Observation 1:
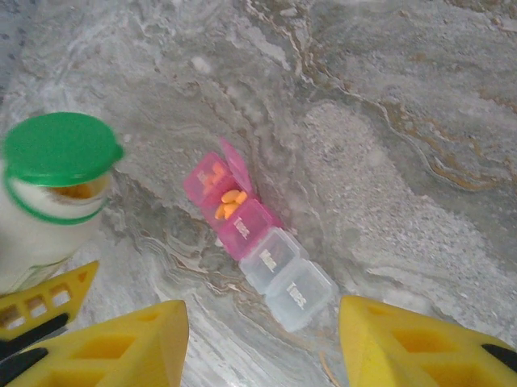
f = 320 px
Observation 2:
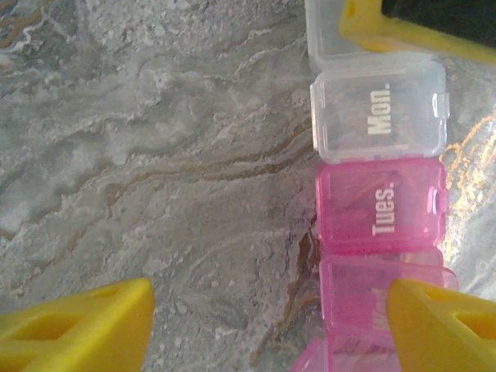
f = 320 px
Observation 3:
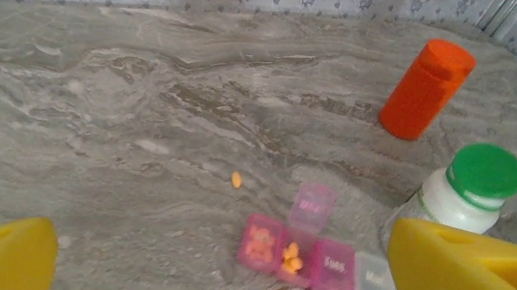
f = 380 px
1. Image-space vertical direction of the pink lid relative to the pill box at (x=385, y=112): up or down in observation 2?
Down
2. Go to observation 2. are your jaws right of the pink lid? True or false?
False
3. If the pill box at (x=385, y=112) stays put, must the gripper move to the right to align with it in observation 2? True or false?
True
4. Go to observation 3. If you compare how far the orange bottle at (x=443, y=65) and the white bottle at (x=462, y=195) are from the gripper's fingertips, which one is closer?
The white bottle
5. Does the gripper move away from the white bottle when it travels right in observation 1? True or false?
True
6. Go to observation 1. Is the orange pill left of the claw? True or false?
True
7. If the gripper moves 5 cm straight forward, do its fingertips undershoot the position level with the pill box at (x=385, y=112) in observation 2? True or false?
False
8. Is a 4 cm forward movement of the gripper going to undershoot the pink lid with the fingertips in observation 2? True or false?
False
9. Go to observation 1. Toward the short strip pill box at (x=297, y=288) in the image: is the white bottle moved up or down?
Down
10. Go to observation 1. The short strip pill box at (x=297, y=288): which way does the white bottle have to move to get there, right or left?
Right
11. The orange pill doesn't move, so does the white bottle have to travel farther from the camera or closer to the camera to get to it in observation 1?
Farther
